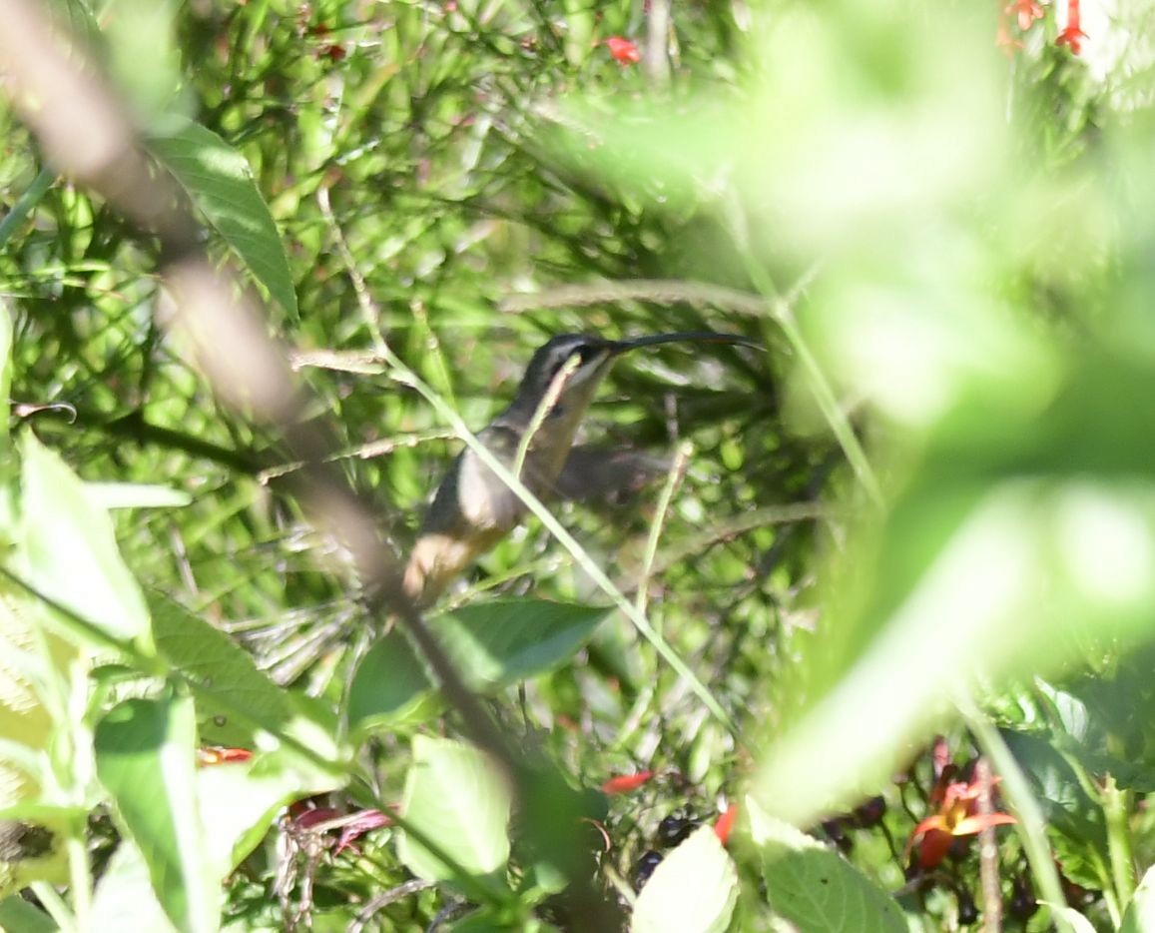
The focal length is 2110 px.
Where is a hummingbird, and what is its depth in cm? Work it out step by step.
Location: (543, 460)
Endpoints: (404, 587), (689, 331)
Size in the image = √((689 - 404)² + (587 - 331)²) = 383 px
Real size ≈ 9.4 cm
Depth = focal length × real size / size in the image = 2110 × 9.4 / 383 = 51.8 cm
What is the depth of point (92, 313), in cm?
58.0
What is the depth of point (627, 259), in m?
0.51
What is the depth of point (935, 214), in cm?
15.6
